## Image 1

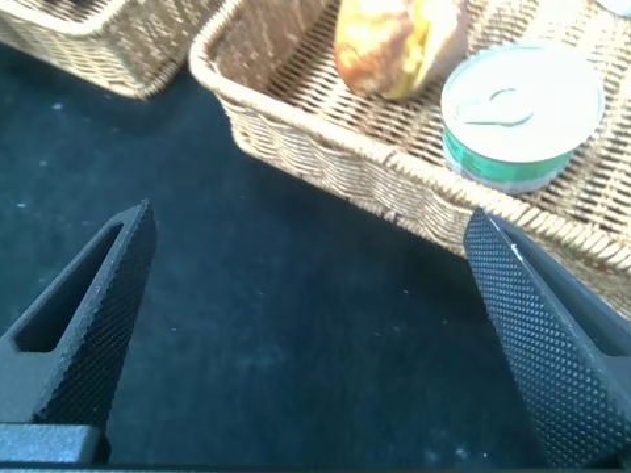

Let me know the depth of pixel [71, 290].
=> 0.087 m.
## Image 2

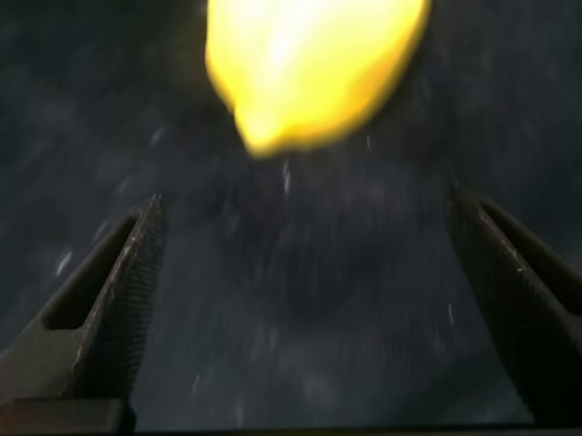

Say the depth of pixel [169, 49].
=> 0.147 m.
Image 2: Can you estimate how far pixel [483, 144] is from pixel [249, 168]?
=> 0.111 m.
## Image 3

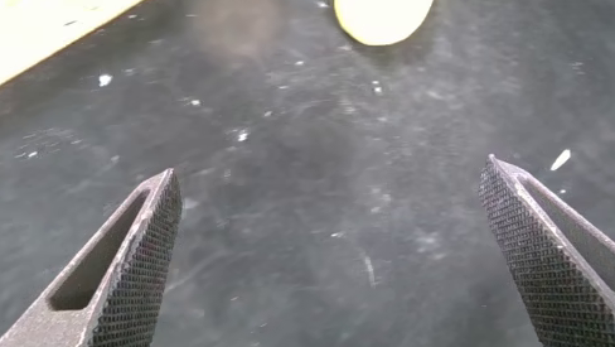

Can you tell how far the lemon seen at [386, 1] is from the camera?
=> 0.272 m.
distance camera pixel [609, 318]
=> 0.072 m.
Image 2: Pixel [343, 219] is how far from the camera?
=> 0.183 m.
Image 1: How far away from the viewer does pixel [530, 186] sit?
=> 0.217 m.
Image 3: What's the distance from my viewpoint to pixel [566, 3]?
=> 0.351 m.
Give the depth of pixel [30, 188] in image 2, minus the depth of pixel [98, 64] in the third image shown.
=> -0.104 m.
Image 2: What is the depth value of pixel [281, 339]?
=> 0.194 m.
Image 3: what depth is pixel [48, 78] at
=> 0.245 m.
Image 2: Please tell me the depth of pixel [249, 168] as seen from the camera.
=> 0.167 m.
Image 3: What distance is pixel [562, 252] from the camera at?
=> 0.084 m.
